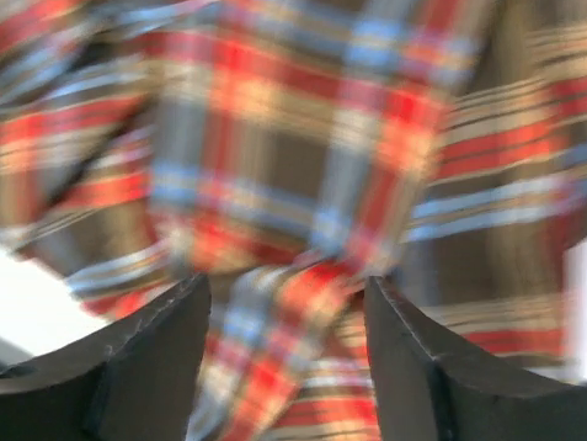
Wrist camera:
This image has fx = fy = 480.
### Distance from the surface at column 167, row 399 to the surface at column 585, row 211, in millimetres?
About 224 millimeters

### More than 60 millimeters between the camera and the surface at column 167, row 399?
Yes

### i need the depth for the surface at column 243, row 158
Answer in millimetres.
About 313 millimeters

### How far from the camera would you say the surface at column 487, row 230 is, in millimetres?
About 258 millimeters

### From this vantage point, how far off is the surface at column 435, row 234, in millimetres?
About 270 millimeters

